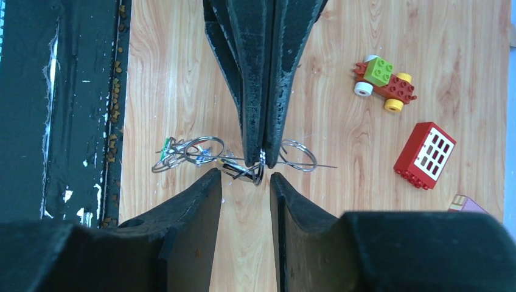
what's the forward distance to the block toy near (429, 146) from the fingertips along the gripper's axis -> Around 19.3 centimeters to go.
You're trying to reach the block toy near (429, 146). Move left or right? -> That's right.
